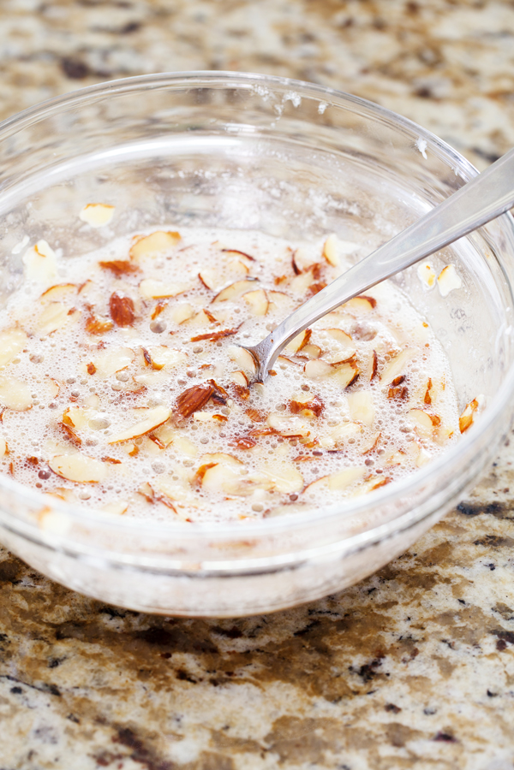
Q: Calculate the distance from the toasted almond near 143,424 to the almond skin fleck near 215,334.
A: 4.0cm
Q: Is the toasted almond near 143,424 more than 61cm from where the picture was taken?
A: no
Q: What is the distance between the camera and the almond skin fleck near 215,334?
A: 32.4cm
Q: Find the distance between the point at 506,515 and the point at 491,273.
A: 6.5cm
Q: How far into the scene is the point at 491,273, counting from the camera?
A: 30.8cm
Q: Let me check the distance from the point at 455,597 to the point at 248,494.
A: 5.6cm
